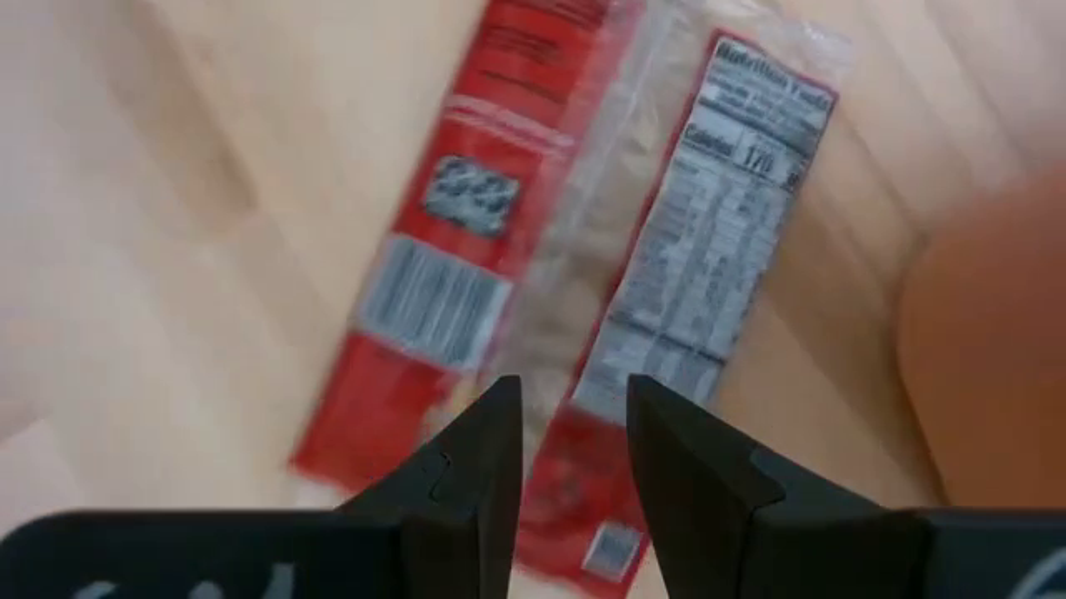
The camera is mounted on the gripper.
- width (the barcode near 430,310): 3.7 cm.
